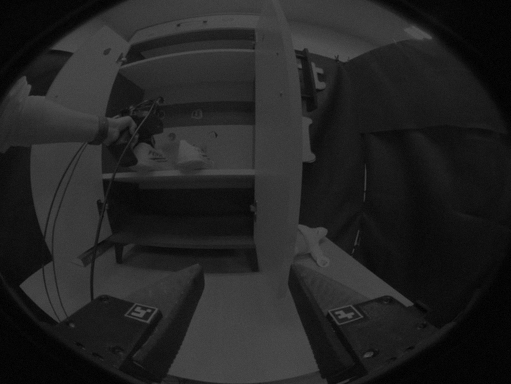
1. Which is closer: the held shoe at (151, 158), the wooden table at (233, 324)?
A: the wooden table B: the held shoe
A
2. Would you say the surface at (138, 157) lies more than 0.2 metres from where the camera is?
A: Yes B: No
A
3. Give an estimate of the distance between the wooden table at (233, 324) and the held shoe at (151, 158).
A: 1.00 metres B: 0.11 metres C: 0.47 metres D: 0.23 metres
C
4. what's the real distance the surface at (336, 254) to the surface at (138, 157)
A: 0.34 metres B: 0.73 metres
B
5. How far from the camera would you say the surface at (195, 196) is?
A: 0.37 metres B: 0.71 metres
B
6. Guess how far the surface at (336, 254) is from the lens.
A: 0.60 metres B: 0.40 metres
A
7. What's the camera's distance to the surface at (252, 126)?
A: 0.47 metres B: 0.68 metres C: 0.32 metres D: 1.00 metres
B
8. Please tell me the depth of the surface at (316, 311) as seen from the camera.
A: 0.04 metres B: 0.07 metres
B
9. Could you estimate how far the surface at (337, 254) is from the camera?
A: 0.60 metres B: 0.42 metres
A
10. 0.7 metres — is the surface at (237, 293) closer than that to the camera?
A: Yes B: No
A
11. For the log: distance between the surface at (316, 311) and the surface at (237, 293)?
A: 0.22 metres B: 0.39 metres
B
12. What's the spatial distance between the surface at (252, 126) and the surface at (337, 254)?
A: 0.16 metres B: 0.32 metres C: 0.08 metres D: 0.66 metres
D
